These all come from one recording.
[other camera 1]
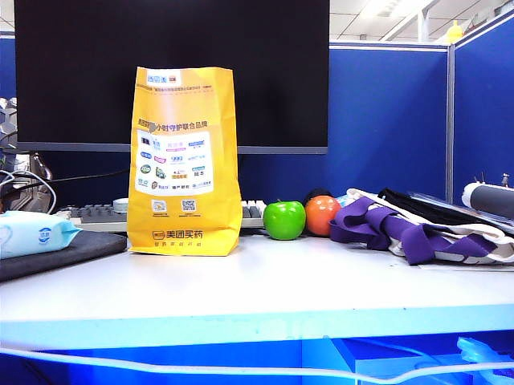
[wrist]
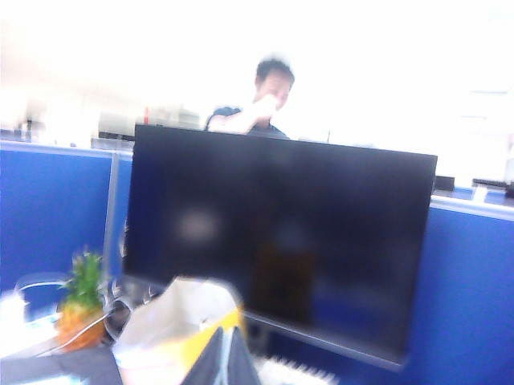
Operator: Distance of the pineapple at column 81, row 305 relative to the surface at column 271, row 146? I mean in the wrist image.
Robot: 54.4 centimeters.
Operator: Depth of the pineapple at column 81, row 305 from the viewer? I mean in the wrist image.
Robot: 80.4 centimeters.
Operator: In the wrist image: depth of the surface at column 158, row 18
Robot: 262.8 centimeters.
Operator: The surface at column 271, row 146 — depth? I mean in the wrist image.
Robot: 68.3 centimeters.
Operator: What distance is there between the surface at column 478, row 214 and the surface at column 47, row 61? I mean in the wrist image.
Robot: 279.3 centimeters.
